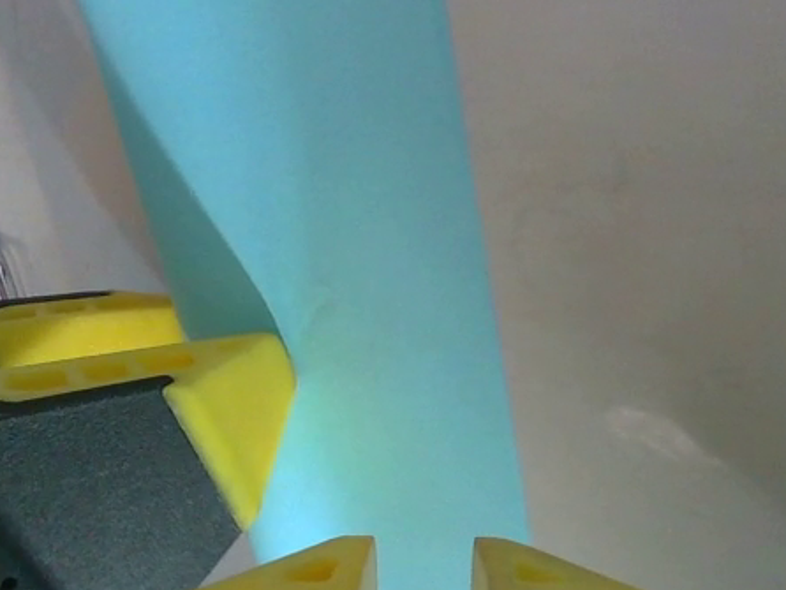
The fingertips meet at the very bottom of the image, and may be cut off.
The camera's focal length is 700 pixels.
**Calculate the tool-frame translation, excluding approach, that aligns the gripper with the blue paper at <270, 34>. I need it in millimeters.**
30 mm left, then 62 mm up

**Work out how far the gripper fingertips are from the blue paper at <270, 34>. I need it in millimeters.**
102 mm

